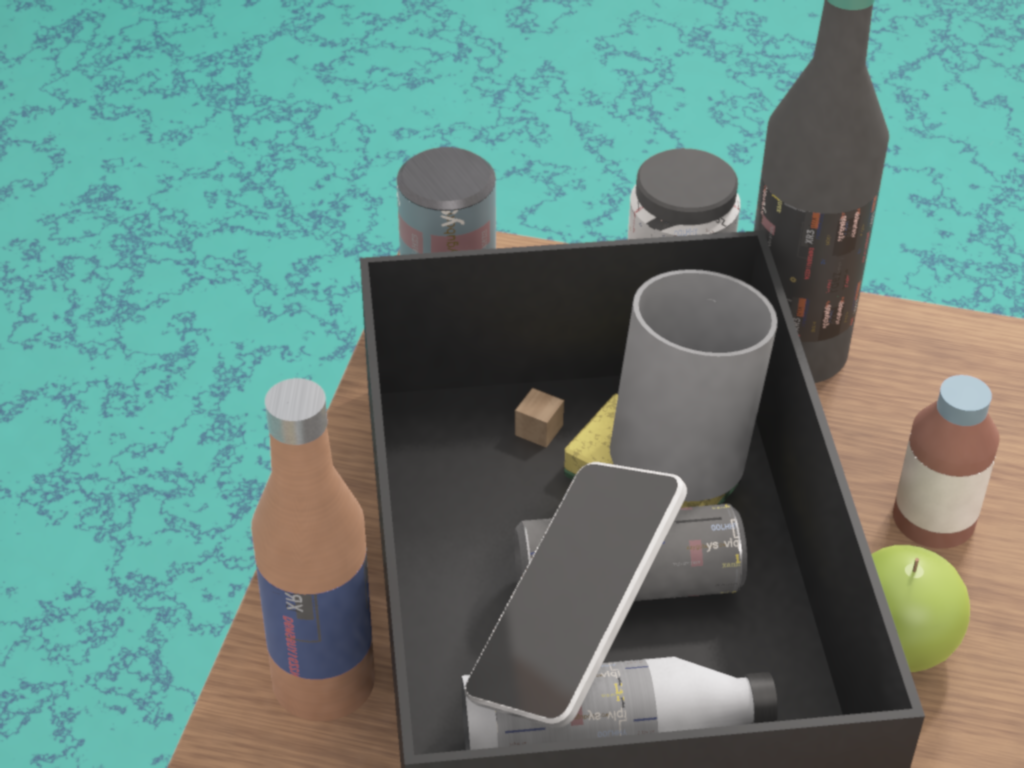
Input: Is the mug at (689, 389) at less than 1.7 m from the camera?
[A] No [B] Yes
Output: B
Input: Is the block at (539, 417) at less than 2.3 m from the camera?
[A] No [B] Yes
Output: B
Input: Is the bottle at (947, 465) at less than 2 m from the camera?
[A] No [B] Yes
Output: B
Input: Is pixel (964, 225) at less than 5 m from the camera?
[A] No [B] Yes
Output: B
